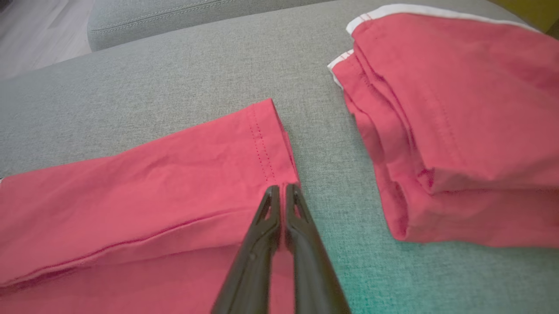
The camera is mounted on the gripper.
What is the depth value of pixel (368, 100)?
0.132 m
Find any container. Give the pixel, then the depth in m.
can't see any container
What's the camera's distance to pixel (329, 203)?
0.127 m
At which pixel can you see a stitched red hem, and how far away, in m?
(267, 144), 0.129 m
